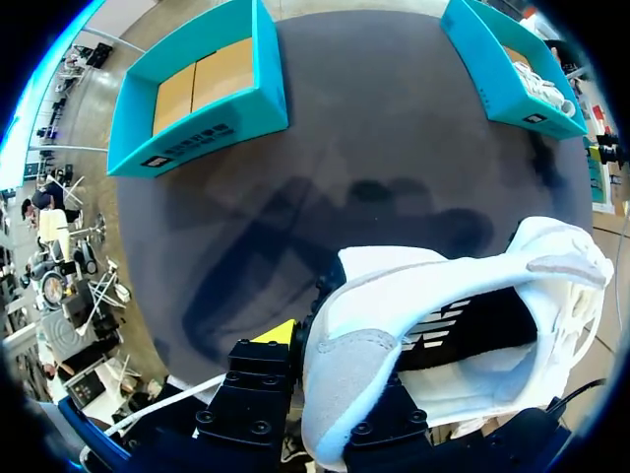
Input: If I'm looking through this camera, how far away is pixel (x=470, y=236) (cm)?
Output: Approx. 30cm
Input: If I'm looking through this camera, how far away is pixel (x=262, y=318) (cm)?
Output: Approx. 39cm
Input: If I'm looking through this camera, how far away is pixel (x=182, y=319) (cm)?
Output: Approx. 44cm
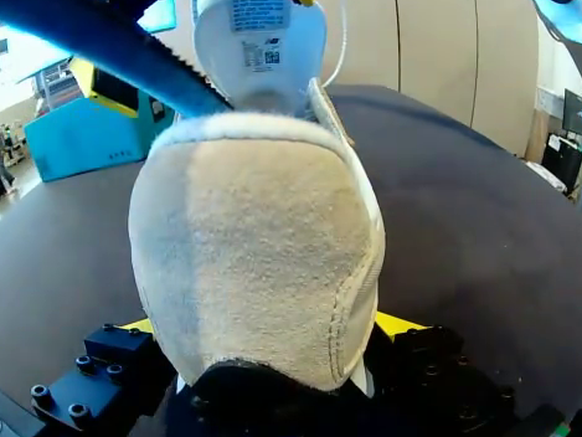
Input: If I'm looking through this camera, how far away is pixel (x=444, y=140) (cm)?
Output: Approx. 37cm
Input: If I'm looking through this camera, how far away is pixel (x=426, y=153) (cm)?
Output: Approx. 33cm
Input: If I'm looking through this camera, how far away is pixel (x=61, y=174) (cm)?
Output: Approx. 37cm
